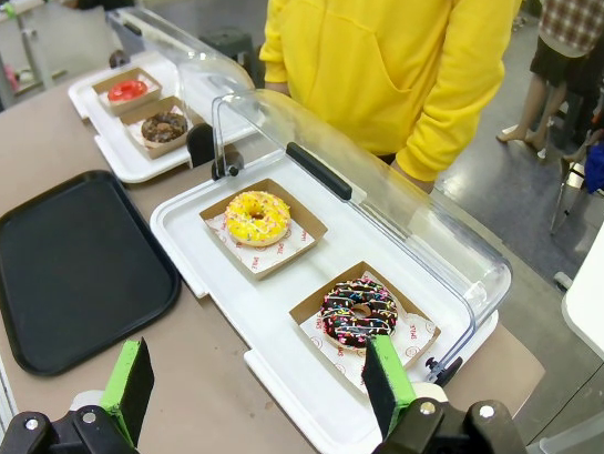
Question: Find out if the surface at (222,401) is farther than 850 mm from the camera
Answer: no

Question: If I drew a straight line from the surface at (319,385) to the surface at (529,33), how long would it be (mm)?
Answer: about 3833 mm

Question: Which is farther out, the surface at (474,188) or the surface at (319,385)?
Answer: the surface at (474,188)

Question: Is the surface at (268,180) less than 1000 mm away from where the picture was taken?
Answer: yes

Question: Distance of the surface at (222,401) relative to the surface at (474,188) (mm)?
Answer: about 1750 mm

